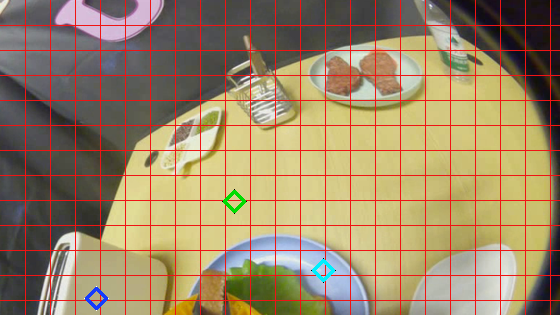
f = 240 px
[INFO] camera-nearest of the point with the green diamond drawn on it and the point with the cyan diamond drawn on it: point with the cyan diamond drawn on it
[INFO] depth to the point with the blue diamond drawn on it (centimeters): 15.7
